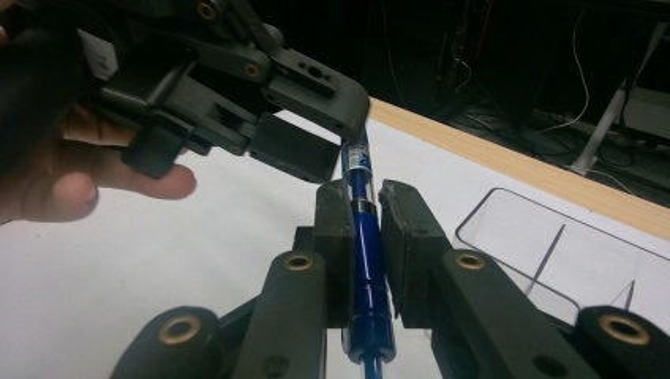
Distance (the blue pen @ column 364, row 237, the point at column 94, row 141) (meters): 0.126
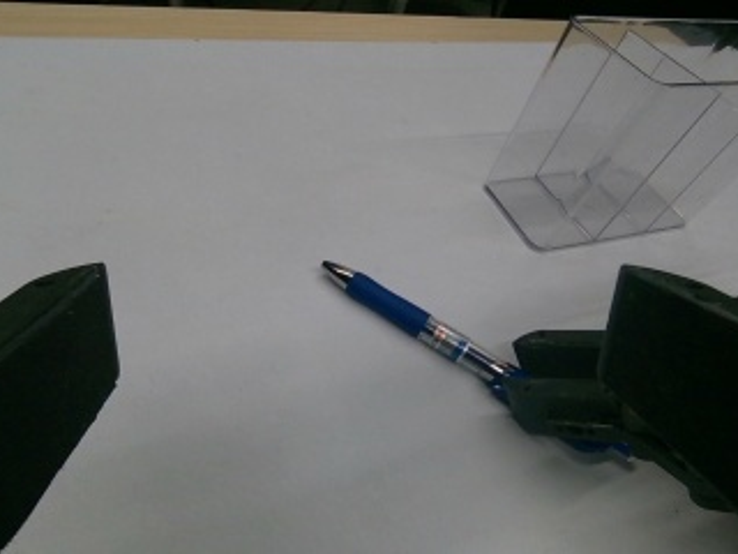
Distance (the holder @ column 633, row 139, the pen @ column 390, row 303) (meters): 0.131
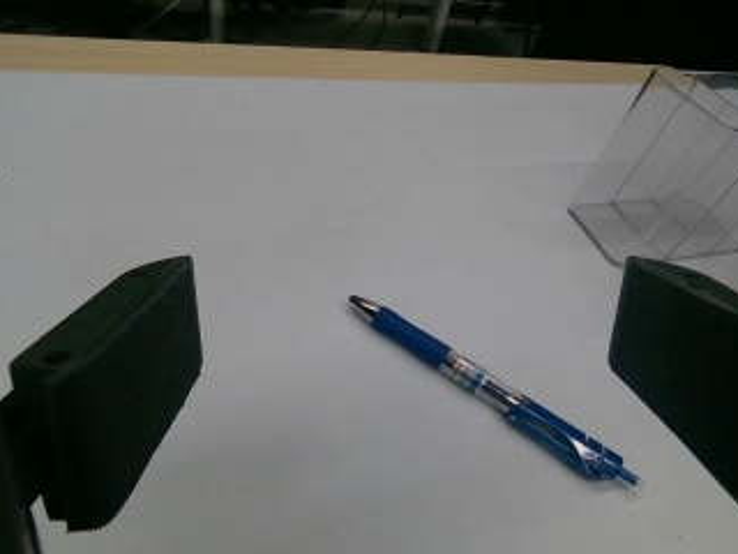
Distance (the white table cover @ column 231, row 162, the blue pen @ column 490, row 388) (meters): 0.204
